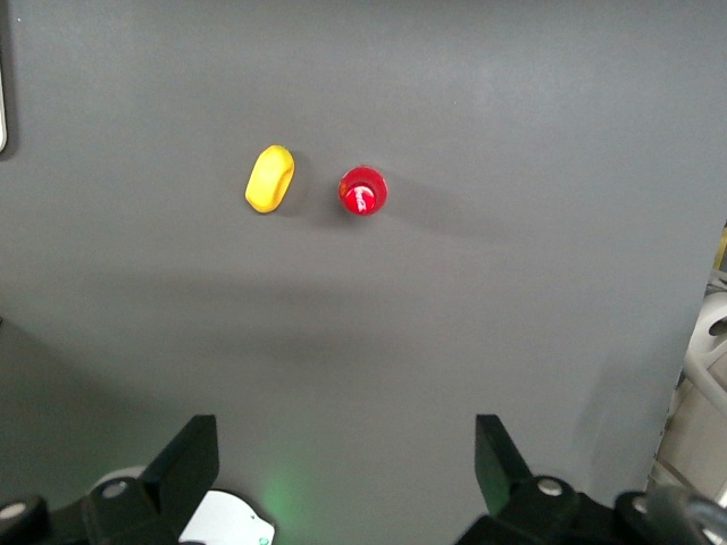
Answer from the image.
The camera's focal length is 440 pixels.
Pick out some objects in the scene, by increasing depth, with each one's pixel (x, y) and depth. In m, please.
1. red bottle: [362, 191]; 0.381 m
2. yellow plastic object: [273, 172]; 0.512 m
3. white plastic chair: [704, 349]; 0.625 m

